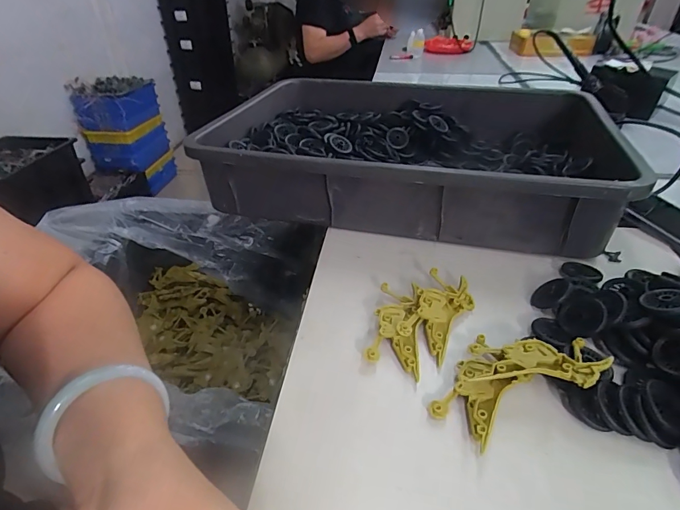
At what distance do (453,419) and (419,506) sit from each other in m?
0.07

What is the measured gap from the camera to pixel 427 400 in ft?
1.02

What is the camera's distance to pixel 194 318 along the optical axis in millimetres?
791

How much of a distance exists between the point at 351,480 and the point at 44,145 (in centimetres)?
176.9

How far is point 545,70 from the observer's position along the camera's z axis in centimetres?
109.9

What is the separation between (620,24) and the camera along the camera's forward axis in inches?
46.95

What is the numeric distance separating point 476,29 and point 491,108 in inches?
41.78

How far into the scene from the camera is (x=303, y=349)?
1.167 ft

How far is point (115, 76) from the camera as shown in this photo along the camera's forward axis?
205.0 cm

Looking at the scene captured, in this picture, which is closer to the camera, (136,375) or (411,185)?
(136,375)

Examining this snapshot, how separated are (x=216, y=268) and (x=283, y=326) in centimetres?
20.0

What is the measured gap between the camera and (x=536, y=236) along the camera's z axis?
0.43 meters

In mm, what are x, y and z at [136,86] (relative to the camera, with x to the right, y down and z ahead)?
(-1034, -858, 2067)

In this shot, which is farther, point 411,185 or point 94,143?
point 94,143

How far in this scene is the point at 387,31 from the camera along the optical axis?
1.68m

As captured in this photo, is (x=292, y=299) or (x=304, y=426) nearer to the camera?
(x=304, y=426)

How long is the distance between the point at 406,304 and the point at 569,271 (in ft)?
0.59

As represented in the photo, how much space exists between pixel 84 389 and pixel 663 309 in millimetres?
407

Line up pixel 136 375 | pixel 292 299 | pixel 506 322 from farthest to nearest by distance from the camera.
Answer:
pixel 292 299, pixel 506 322, pixel 136 375

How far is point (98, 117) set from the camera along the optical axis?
199.1 cm

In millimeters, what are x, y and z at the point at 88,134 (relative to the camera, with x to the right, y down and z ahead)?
(-1259, -603, 2038)

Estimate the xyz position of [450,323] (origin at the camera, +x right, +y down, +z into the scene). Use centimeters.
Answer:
(9.9, 6.2, 36.7)

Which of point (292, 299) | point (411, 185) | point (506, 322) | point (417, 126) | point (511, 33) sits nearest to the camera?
point (506, 322)
